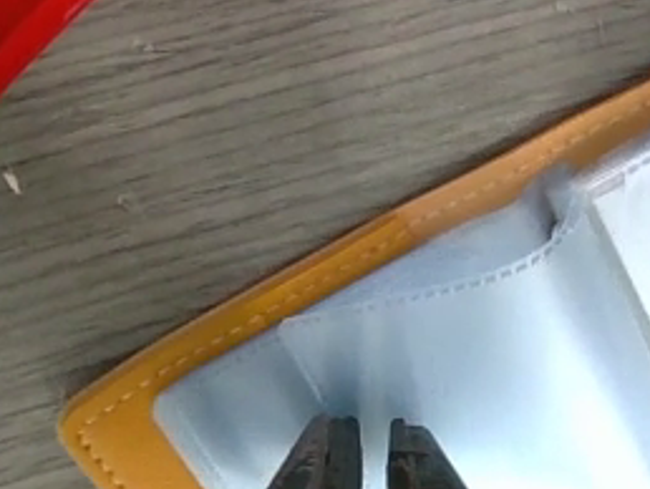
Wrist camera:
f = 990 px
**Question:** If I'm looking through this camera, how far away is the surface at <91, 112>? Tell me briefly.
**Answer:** Roughly 13.1 cm from the viewpoint.

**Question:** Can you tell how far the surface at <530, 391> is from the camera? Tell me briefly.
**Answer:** About 15.0 cm.

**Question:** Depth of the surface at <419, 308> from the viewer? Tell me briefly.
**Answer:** Roughly 14.4 cm from the viewpoint.

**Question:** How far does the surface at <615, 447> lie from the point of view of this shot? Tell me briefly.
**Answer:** 15.6 cm from the camera.

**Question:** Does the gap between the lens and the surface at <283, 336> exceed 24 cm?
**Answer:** No.

